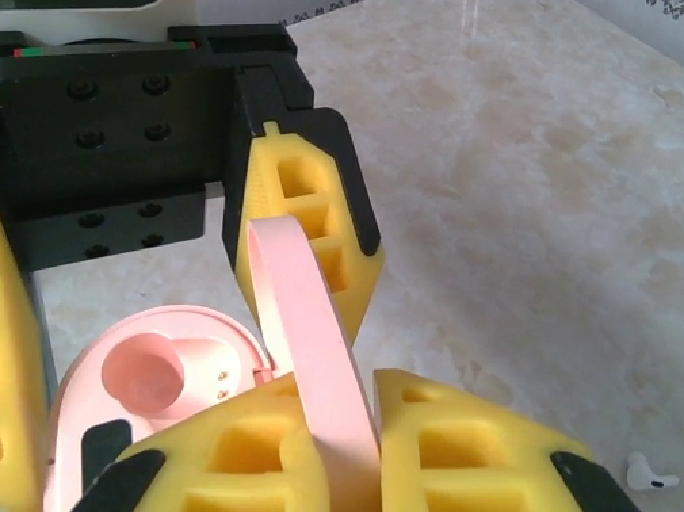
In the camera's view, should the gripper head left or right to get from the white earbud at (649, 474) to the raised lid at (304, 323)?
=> Left.
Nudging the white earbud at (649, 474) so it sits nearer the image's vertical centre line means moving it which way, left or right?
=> Left.
